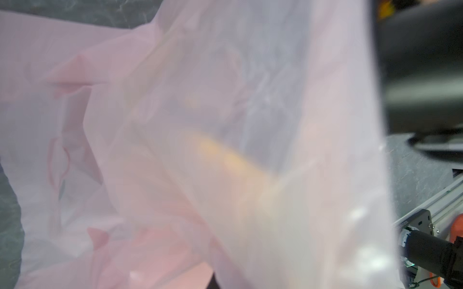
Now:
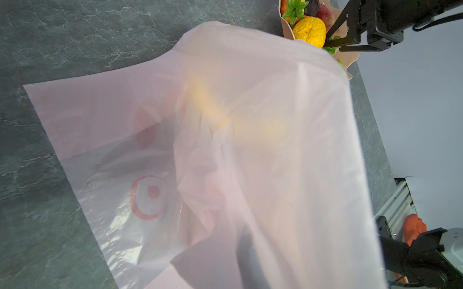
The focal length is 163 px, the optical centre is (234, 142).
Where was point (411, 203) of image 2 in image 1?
out of view
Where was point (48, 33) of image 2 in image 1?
out of view
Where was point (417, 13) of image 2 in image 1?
moved
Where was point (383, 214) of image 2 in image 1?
[427, 207]
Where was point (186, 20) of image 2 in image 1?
out of view
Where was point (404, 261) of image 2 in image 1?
[445, 262]
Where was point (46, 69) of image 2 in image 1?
[59, 12]
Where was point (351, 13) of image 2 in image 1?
out of view
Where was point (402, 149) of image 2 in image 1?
out of view
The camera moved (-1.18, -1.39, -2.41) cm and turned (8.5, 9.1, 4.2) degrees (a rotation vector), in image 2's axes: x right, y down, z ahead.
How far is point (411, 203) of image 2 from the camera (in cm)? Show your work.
Same point in image 1: out of view, so can't triangulate
Estimated depth ~ 55.9 cm
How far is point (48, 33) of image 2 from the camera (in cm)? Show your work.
Same point in image 1: out of view, so can't triangulate
Estimated depth ~ 18.8 cm
